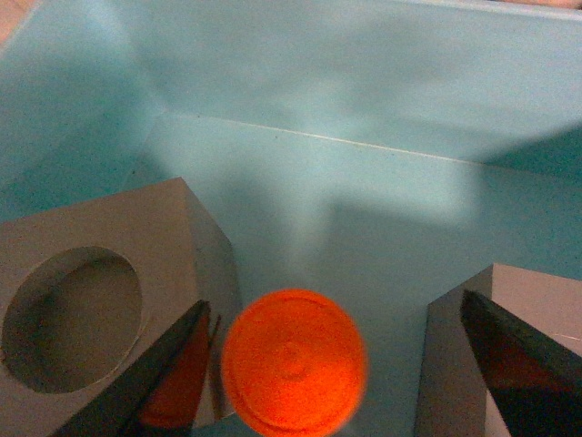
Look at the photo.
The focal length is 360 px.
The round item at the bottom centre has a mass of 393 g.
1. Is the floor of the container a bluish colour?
Yes, the floor of the container is a bluish teal.
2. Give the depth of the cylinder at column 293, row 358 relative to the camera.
Approx. 0.110 m.
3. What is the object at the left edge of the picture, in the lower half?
A grey-brown block with a round hole
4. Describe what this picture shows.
A gripper's dark, blurry fingers are on either side of a bright orange round object inside a teal container, with a grey-brown block on each side.
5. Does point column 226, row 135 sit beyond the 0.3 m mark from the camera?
No.
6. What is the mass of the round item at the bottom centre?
393 g
